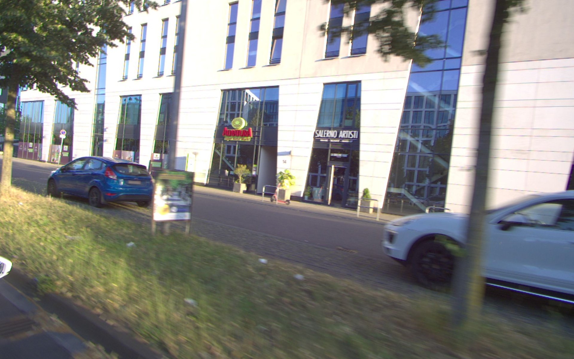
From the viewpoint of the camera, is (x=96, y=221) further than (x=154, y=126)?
No

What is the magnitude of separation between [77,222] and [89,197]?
3.20 meters

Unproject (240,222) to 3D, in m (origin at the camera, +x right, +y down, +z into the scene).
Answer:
(-1.49, 1.04, 9.18)

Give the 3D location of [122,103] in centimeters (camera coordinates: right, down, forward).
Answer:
(-1525, -745, 2707)

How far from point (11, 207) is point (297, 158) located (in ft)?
44.4

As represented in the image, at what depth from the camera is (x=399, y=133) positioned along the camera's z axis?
1556cm

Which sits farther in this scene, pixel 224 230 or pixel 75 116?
pixel 75 116

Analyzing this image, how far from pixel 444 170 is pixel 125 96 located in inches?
1036

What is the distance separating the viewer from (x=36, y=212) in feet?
20.1

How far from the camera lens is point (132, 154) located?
85.3 feet

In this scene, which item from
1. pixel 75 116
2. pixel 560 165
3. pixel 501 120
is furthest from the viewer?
pixel 75 116

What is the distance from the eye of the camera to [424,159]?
17.6 m

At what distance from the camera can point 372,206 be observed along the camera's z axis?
15358 mm

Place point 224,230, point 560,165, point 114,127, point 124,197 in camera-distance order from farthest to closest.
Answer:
point 114,127 > point 560,165 > point 124,197 > point 224,230

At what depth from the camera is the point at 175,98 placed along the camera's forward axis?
5.25 m

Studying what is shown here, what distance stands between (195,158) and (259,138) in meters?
5.72

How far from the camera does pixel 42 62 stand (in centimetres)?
684

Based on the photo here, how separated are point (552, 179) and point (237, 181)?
16.0 meters

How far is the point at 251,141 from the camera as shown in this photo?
19815 millimetres

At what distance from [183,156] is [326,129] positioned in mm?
11754

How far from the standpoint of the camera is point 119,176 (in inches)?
331

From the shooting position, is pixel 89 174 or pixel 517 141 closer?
pixel 89 174

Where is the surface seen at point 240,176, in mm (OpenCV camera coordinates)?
(-3179, -694, 19442)
